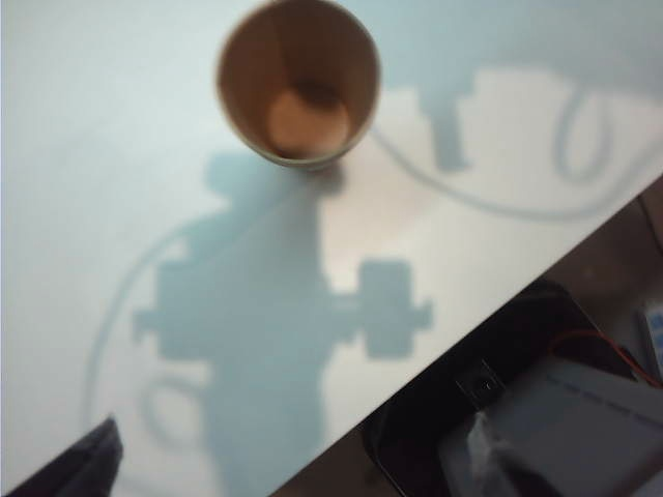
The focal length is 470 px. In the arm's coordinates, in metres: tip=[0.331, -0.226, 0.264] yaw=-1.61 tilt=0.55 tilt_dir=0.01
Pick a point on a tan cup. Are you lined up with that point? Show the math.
Tan cup: at (297, 75)
Going straight down, the gripper lands at: (335, 319)
Offset right in the image ~ -0.026 m
Offset up in the image ~ 0.150 m
Image right, in the arm's axes = (cos(yaw), sin(yaw)) = (cos(-1.61), sin(-1.61)) = (-0.039, -0.999)
Image up, in the arm's axes = (-sin(yaw), cos(yaw)) = (0.999, -0.039)
Move = offset right * image right + offset up * image up = -0.026 * (-0.039, -0.999) + 0.150 * (0.999, -0.039) = (0.151, 0.020) m
Target = tip + move = (0.331, -0.226) + (0.151, 0.020) = (0.482, -0.206) m
Distance to move = sqrt(0.151**2 + 0.020**2) = 0.152 m
Lined up (within 0.02 m)? 0.152 >= 0.02, so no
